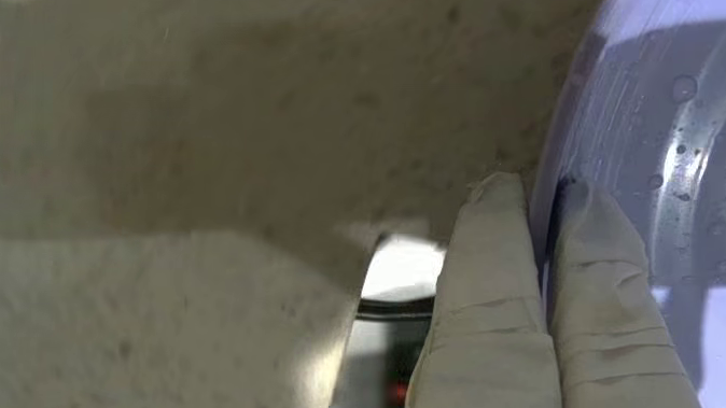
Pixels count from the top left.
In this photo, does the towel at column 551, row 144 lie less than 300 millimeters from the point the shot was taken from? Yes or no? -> No towel in view, so I can't say.
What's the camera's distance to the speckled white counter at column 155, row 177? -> Roughly 381 millimeters from the viewpoint.
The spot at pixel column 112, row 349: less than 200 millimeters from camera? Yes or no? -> no
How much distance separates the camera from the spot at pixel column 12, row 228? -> Roughly 402 millimeters from the viewpoint.
